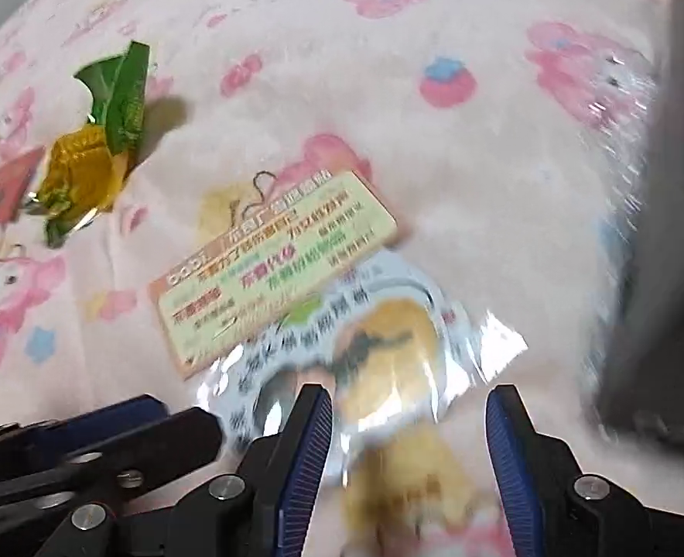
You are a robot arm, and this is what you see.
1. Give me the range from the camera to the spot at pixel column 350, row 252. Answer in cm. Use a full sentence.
The z-distance from the camera to the spot at pixel column 350, row 252 is 18.7cm.
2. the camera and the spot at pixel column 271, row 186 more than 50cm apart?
nope
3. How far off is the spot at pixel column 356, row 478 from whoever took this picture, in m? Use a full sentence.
The range from the camera to the spot at pixel column 356, row 478 is 0.145m.
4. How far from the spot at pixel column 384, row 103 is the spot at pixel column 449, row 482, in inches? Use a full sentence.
The straight-line distance between the spot at pixel column 449, row 482 and the spot at pixel column 384, row 103 is 6.7in.
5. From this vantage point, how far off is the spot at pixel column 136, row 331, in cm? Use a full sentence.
The distance from the camera to the spot at pixel column 136, row 331 is 20.0cm.
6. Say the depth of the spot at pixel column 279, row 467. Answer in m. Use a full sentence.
The z-distance from the camera to the spot at pixel column 279, row 467 is 0.086m.
